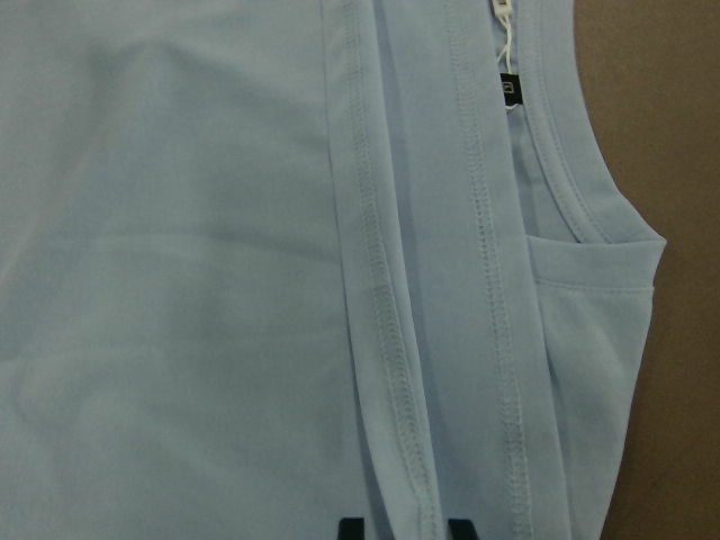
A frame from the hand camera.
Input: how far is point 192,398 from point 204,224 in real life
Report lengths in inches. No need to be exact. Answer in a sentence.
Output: The 3D distance between point 204,224 and point 192,398 comes to 3 inches.
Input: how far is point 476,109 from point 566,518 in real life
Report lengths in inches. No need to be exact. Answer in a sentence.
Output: The 3D distance between point 566,518 and point 476,109 comes to 7 inches.
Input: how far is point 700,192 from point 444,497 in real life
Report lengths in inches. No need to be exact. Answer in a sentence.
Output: The 3D distance between point 444,497 and point 700,192 comes to 6 inches.
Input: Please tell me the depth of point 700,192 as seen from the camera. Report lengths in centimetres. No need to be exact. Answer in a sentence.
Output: The distance between the lens and point 700,192 is 21 centimetres.
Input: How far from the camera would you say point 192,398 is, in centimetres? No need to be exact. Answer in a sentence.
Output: From where the picture was taken, point 192,398 is about 22 centimetres away.
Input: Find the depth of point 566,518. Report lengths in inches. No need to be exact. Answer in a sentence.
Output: Point 566,518 sits 7 inches from the camera.
